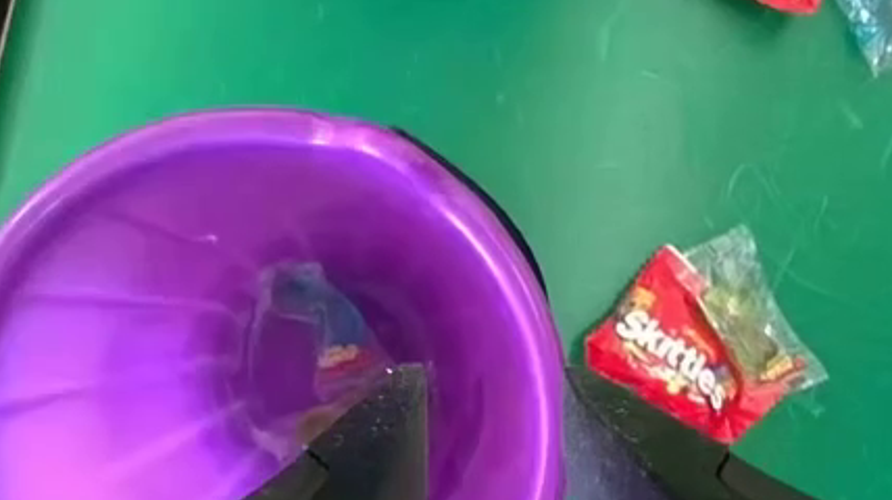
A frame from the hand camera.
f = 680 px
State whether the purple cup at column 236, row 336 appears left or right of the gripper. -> Left, judging by the image.
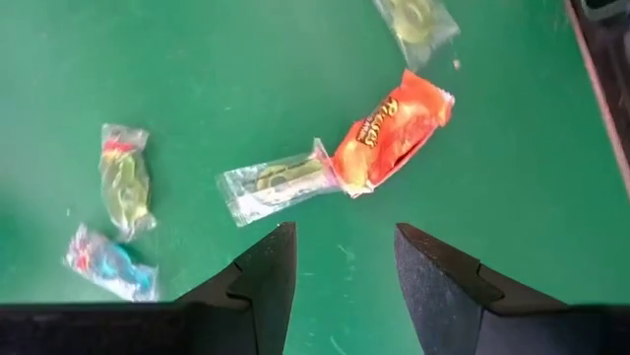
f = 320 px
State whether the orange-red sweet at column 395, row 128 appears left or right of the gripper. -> Right, judging by the image.
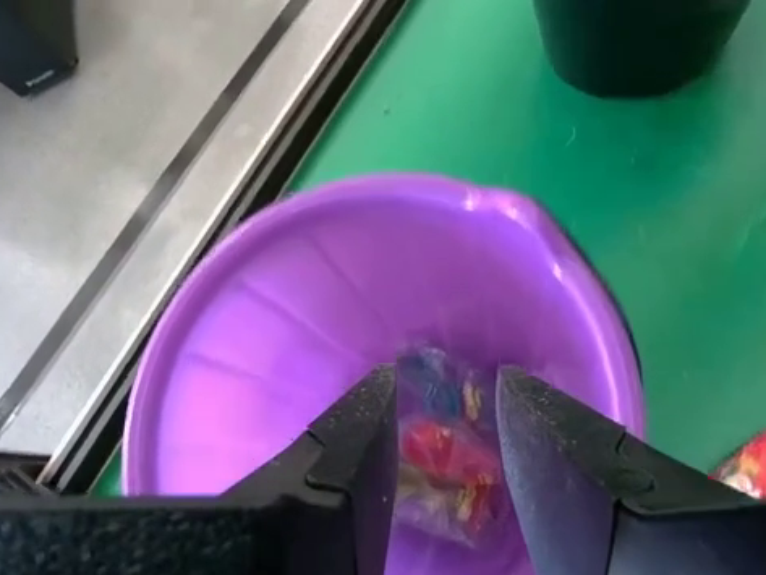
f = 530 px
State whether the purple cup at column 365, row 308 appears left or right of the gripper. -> Left, judging by the image.
